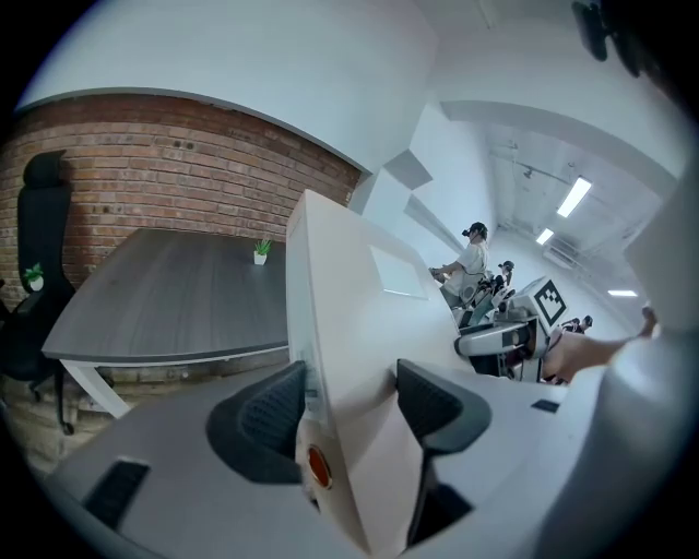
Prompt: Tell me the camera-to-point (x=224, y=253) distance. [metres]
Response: 0.645

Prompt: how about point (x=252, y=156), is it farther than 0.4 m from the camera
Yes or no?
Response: yes

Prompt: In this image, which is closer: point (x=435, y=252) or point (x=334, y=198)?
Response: point (x=334, y=198)

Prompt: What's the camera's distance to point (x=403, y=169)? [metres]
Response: 1.009

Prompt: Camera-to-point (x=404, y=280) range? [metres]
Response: 0.142

